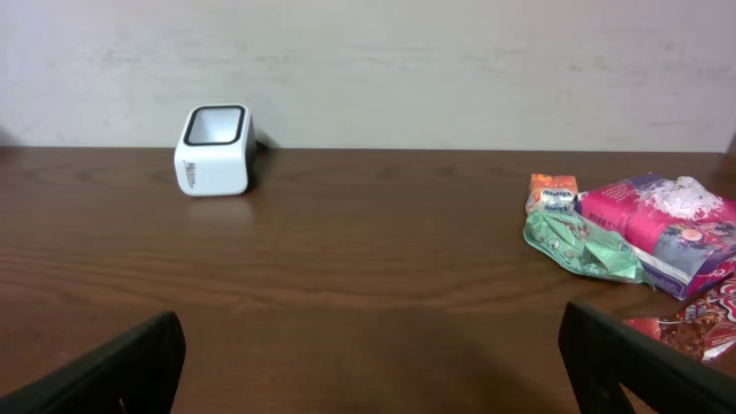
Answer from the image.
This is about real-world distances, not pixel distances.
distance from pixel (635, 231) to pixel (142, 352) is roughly 39.8 centimeters
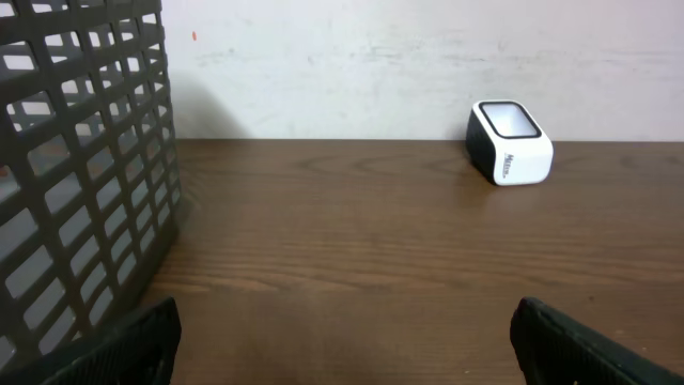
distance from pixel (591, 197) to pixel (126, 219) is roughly 54.9 centimeters
